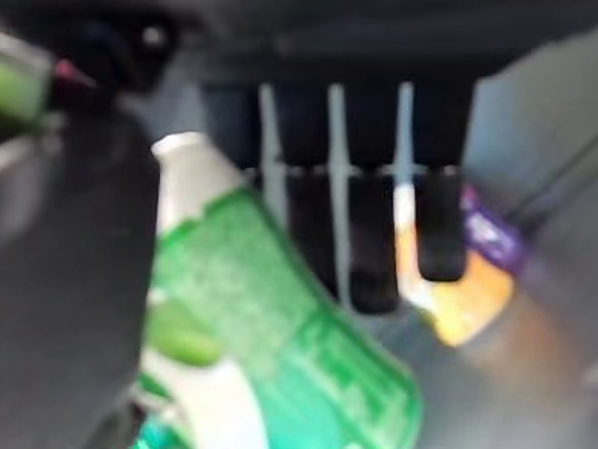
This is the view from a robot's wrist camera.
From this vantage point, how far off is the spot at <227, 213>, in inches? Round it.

Approx. 4in

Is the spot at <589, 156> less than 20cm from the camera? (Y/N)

N

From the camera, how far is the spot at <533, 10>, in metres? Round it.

Approx. 0.05m

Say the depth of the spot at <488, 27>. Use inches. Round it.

Approx. 2in

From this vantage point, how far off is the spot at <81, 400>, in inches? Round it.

Approx. 3in

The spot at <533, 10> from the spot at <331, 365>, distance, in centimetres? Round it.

Approx. 7cm

